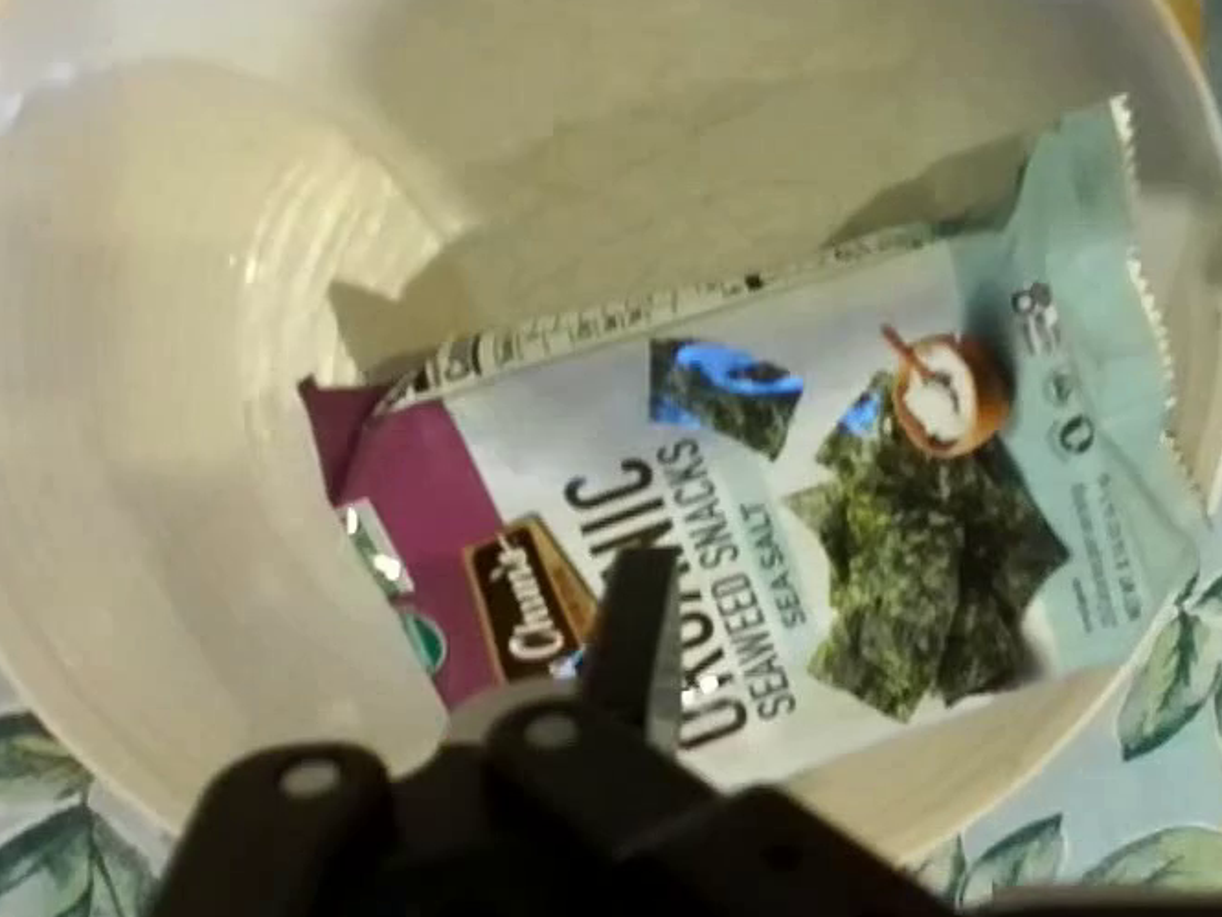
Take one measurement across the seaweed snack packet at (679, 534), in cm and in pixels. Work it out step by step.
True span ≈ 12.3 cm
Opposite edges: (406, 632), (1166, 361)
Span in the image = √((1166 - 406)² + (632 - 361)²) = 807 px
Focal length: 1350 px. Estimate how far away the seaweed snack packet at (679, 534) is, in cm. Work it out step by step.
Distance from the camera = focal length × true span / span in the image = 1350 × 12.3 / 807 = 20.6 cm
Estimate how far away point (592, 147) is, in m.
0.225
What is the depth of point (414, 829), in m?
0.110
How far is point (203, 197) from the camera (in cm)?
20.7
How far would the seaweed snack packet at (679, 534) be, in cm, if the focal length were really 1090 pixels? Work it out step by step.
Distance from the camera = focal length × true span / span in the image = 1090 × 12.3 / 807 = 16.6 cm
